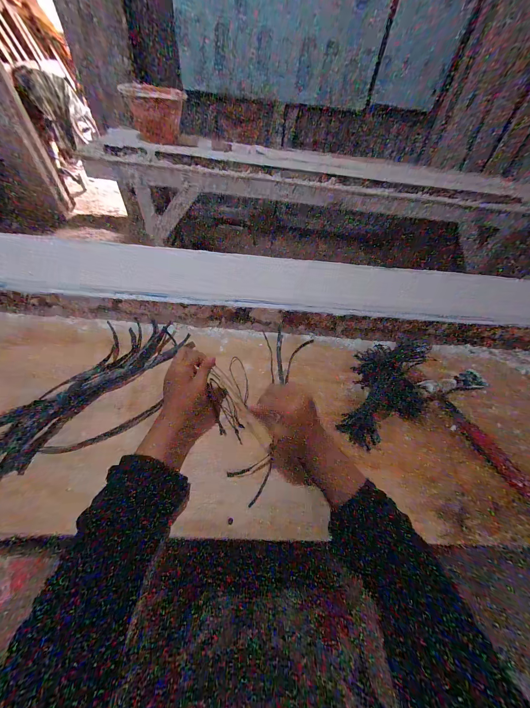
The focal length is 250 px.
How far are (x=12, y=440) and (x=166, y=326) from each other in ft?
0.971

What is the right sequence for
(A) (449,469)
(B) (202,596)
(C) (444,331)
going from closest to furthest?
(B) (202,596), (A) (449,469), (C) (444,331)

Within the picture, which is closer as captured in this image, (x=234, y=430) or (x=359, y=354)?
(x=234, y=430)

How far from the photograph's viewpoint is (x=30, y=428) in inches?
14.82

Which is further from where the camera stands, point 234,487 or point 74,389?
point 74,389

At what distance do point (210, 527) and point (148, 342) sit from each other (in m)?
0.347

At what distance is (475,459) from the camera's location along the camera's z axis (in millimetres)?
383

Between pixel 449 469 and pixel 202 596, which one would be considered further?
pixel 449 469

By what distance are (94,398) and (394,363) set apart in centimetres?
54.9

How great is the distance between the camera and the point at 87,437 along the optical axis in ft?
1.311

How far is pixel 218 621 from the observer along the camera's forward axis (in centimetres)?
28.9

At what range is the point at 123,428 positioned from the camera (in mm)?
404

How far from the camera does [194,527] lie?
1.096 ft

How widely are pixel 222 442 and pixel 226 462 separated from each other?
3.2 cm

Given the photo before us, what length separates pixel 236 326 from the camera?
0.552 m

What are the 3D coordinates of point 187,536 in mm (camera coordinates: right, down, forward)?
(-100, 236, 326)

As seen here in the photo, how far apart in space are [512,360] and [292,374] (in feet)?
1.639

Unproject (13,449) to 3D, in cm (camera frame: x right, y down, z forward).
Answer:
(-35.9, 13.6, 35.9)

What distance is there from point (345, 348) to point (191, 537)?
0.426 meters

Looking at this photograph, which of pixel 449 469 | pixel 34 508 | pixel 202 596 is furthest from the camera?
pixel 449 469

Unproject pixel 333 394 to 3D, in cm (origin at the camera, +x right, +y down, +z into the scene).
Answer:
(12.7, 7.5, 46.8)

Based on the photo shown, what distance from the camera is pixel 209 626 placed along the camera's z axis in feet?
0.932

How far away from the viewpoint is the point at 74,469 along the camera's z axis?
36.2 cm
